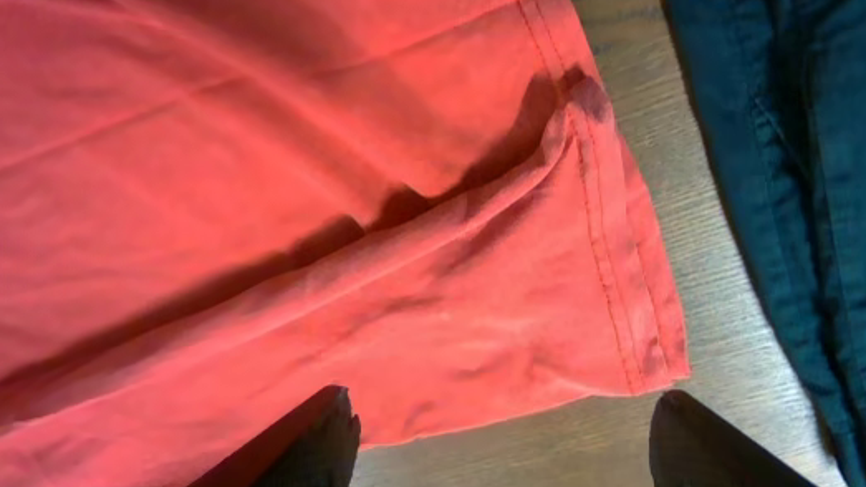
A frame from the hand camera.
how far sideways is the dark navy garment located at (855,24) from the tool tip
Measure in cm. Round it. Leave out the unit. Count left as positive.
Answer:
-12
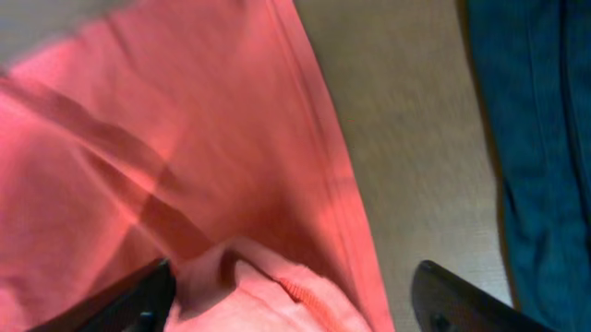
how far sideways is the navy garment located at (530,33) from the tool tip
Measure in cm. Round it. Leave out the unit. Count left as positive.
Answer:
-12
